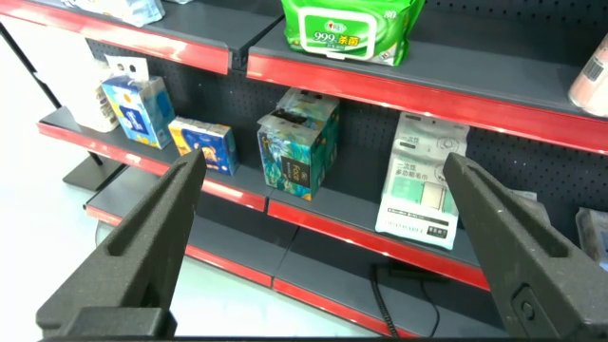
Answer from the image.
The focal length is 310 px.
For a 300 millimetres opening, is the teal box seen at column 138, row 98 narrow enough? yes
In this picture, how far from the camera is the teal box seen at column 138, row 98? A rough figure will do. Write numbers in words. seven hundred fifty-eight millimetres
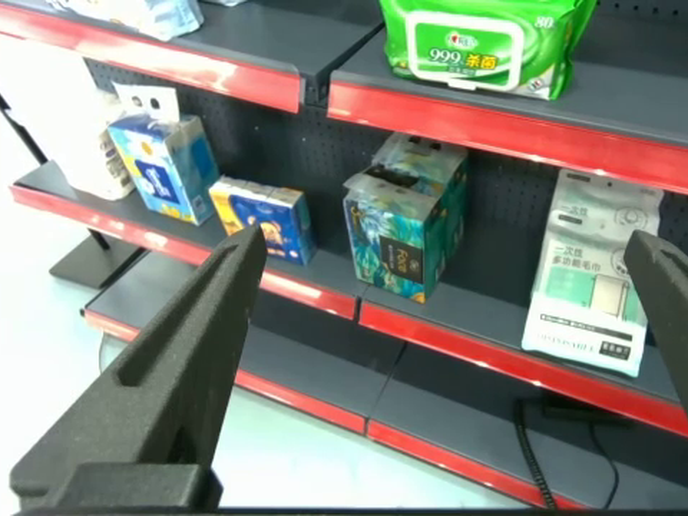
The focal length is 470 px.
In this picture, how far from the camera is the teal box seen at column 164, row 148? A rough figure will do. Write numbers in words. seven hundred fifty-six millimetres
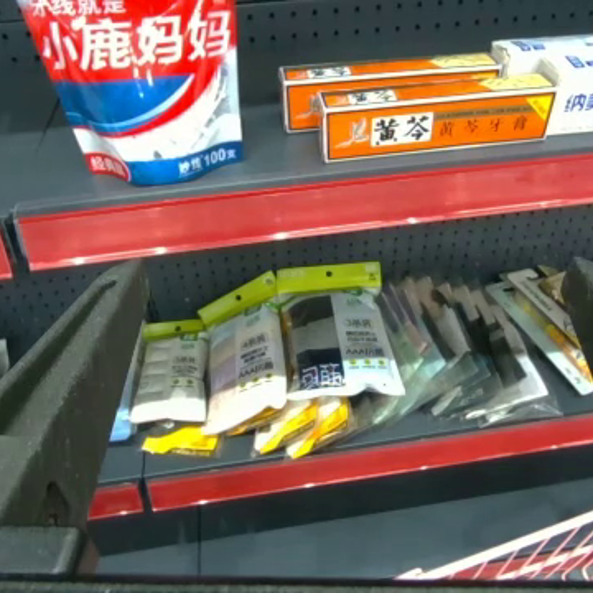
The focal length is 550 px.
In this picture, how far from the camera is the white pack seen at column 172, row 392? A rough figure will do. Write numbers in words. seven hundred fourteen millimetres
